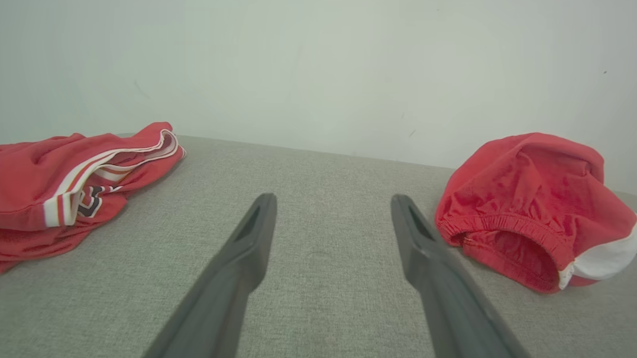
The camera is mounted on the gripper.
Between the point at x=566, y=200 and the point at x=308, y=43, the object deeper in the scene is the point at x=308, y=43.
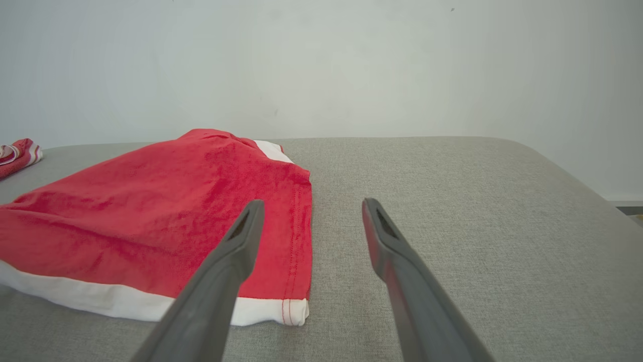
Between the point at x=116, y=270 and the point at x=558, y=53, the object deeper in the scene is the point at x=558, y=53.
